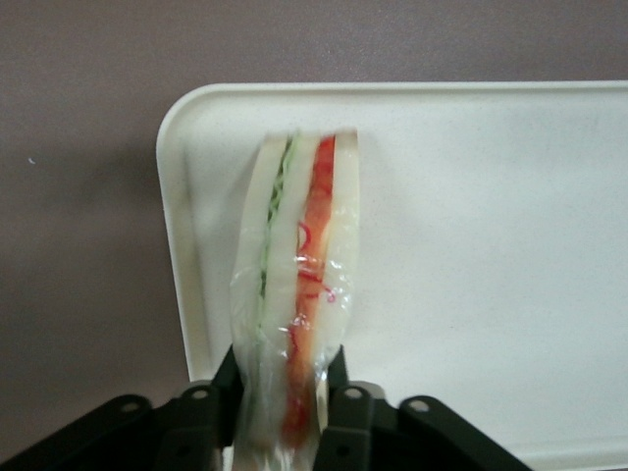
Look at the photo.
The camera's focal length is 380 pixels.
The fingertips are 6.8 centimeters off the table.
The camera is 20.7 centimeters above the table.
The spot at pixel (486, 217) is 0.0 centimeters above the table.
